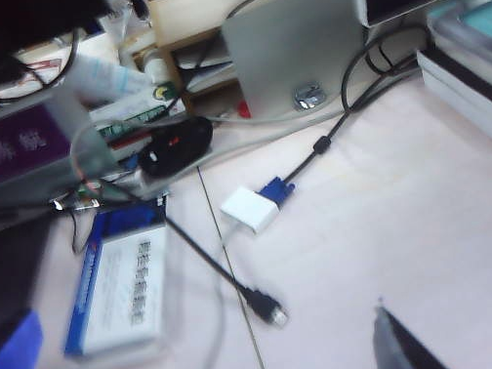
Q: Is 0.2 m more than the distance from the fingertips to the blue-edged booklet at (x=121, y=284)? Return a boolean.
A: false
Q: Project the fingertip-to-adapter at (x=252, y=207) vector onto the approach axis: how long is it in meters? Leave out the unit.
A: 0.346
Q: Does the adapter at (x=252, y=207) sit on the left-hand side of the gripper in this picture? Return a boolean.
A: false
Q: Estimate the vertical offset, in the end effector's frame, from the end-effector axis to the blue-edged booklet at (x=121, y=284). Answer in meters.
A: 0.271 down
